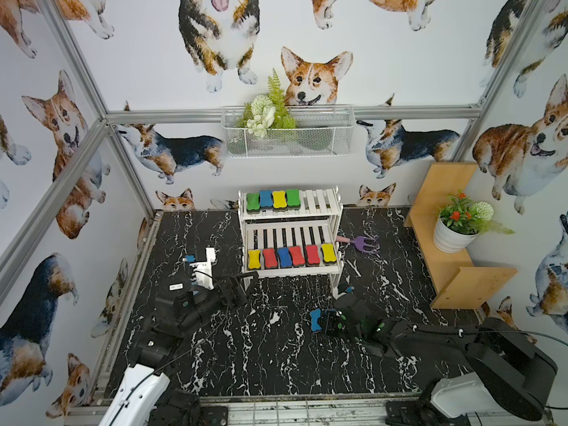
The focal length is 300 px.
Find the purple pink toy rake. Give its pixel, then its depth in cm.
(361, 242), 113.1 cm
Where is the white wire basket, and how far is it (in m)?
(316, 125), 0.955 m
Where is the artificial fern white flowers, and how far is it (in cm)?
(264, 113), 80.6 cm
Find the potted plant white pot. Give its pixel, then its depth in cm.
(460, 220), 90.1 cm
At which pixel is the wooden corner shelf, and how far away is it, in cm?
(457, 284), 83.1 cm
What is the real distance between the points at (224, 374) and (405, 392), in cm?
49.8
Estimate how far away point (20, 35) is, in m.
0.649
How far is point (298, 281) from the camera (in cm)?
102.1
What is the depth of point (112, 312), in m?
0.992
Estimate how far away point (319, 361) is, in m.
0.852
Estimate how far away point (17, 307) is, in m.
0.616
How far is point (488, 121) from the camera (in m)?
0.955
